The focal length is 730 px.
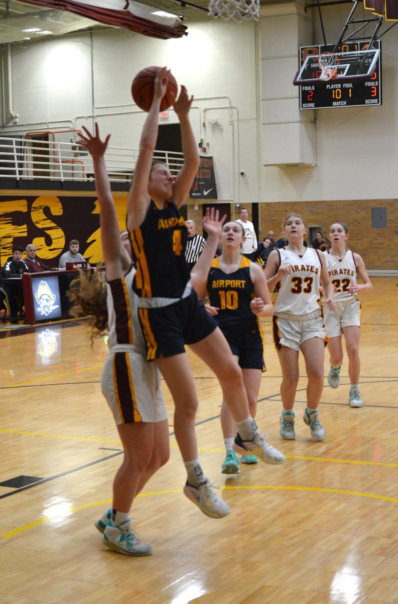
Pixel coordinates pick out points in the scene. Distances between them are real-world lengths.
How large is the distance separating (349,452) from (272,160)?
17854mm

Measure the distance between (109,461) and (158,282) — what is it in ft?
7.92

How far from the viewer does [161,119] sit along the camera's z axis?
24094mm

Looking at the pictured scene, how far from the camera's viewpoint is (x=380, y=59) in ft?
64.8

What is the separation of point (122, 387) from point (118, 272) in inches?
21.3

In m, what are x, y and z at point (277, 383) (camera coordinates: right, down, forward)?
(0.89, 0.93, 8.28)

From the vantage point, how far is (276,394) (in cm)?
764

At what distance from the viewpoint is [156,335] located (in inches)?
132

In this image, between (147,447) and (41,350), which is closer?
(147,447)

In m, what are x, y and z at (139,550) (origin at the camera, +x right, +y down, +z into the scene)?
(-0.30, 1.25, 3.64)

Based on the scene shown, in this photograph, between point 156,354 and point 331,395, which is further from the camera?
point 331,395

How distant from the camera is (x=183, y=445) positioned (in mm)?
3484

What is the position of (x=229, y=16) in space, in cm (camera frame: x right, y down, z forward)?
(48, -442, 1127)

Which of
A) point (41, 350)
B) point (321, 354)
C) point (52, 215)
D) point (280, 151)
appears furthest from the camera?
point (280, 151)

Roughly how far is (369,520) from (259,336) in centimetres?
150

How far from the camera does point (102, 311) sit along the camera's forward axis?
3.73 meters

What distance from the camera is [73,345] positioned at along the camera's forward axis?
450 inches

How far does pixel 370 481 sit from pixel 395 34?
19.5 metres

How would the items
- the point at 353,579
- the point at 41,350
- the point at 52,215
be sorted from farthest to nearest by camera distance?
the point at 52,215
the point at 41,350
the point at 353,579

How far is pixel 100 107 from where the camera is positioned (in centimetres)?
2483

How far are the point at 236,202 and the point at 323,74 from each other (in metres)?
5.13

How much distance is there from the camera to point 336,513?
4148 millimetres

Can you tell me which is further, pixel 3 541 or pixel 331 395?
pixel 331 395
